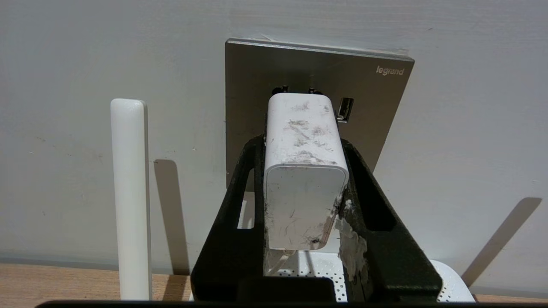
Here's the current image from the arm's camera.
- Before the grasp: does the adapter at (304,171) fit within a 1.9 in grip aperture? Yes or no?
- Yes
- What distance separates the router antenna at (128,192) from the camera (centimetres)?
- It's 12.1 cm away.
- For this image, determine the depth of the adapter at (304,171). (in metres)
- Looks like 0.102 m.
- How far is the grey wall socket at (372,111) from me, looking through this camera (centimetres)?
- Approximately 14.4 cm.
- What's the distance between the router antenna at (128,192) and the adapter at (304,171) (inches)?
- It comes to 3.1 in.
